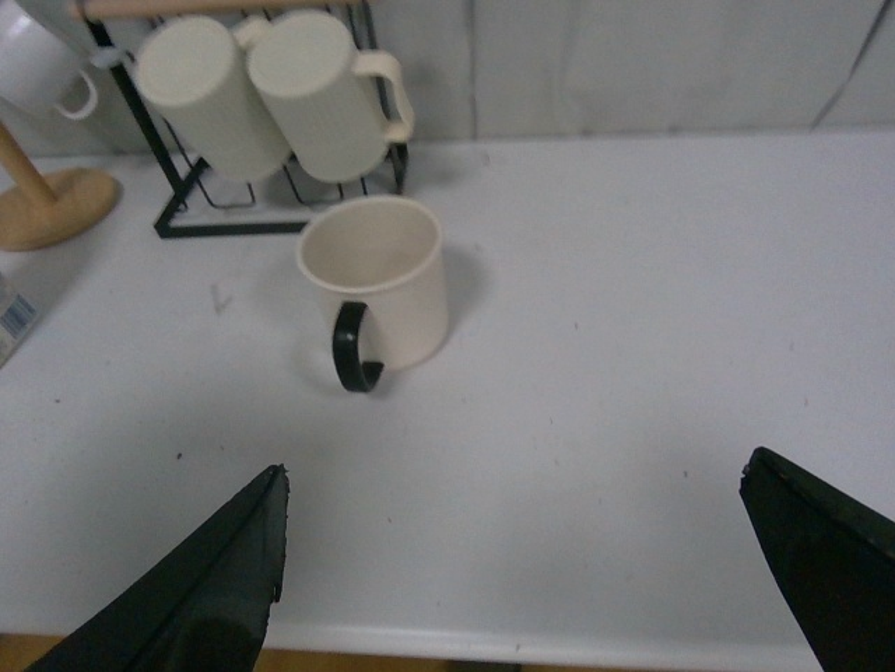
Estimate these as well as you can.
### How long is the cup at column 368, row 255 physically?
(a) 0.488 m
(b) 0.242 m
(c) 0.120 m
(c) 0.120 m

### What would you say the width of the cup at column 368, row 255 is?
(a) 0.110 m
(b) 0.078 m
(b) 0.078 m

